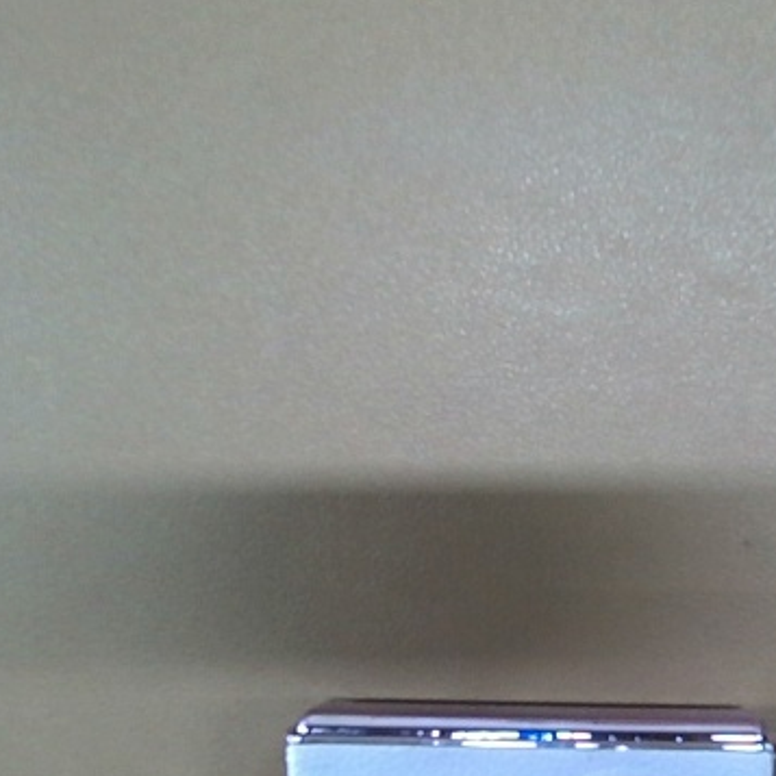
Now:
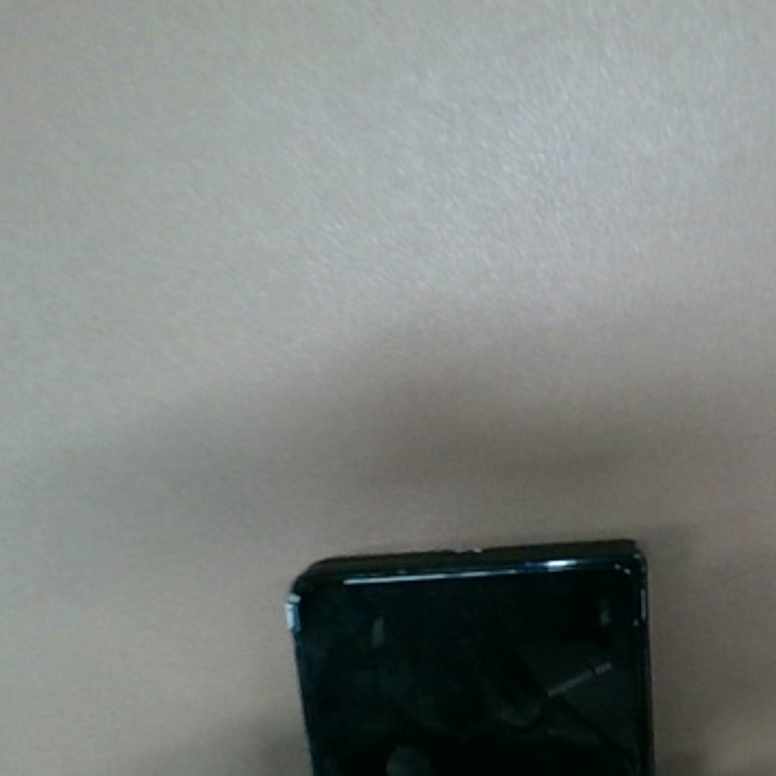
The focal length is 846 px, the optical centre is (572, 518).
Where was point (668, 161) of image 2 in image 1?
out of view
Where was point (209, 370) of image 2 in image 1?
out of view
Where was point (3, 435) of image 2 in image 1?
out of view
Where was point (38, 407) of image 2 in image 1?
out of view
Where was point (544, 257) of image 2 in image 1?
out of view
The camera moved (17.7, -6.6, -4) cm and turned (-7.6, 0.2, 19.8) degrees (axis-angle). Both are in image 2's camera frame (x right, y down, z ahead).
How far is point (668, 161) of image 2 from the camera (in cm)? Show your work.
Same point in image 1: out of view, so can't triangulate
Depth by eye ≈ 15.8 cm
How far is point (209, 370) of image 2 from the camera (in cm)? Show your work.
Same point in image 1: out of view, so can't triangulate
Depth by eye ≈ 16.2 cm
